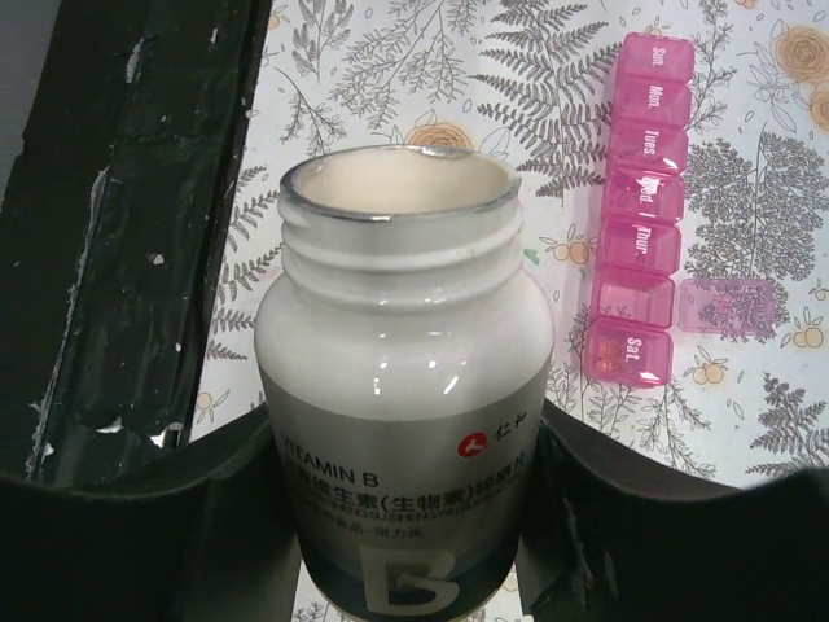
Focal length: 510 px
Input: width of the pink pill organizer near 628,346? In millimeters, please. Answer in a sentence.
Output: The pink pill organizer near 628,346 measures 41 millimeters across.
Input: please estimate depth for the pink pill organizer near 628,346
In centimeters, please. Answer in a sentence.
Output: The distance from the camera to the pink pill organizer near 628,346 is 24.7 centimeters.
